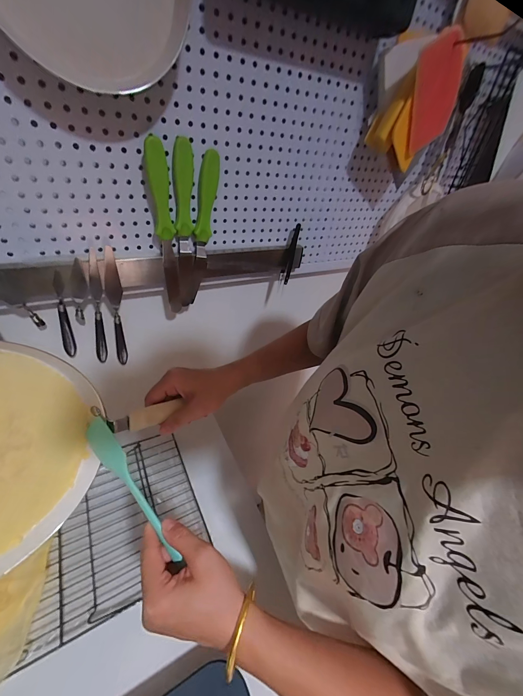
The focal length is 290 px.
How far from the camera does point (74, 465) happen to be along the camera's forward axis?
30.5 cm

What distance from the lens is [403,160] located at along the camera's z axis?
17.48 inches

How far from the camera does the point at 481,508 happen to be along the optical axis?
16.4 cm

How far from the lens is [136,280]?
409 mm

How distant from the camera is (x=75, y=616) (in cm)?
36.9

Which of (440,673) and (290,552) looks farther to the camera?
(290,552)

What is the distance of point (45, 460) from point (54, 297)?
0.701 feet

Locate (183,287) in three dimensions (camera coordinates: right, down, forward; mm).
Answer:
(-126, -97, 461)

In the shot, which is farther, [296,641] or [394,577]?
[296,641]

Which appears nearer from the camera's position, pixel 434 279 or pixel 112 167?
pixel 434 279

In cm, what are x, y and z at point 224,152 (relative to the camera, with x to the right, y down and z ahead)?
(-5.0, -26.7, 38.8)

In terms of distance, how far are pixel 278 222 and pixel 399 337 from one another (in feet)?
1.129

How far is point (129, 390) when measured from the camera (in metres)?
0.540

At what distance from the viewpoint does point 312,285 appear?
24.69 inches

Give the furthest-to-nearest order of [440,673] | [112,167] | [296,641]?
[112,167] > [296,641] > [440,673]

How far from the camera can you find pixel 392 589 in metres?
0.186

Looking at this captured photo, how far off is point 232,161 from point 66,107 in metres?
0.191

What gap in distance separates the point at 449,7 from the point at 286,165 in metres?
0.299

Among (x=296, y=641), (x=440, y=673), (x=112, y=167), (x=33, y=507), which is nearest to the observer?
(x=440, y=673)

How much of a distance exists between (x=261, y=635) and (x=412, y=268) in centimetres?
33.3

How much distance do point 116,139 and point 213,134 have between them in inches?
4.72

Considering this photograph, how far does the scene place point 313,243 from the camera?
0.541 m

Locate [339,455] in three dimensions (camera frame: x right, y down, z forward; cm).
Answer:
(6.6, 9.1, 24.2)
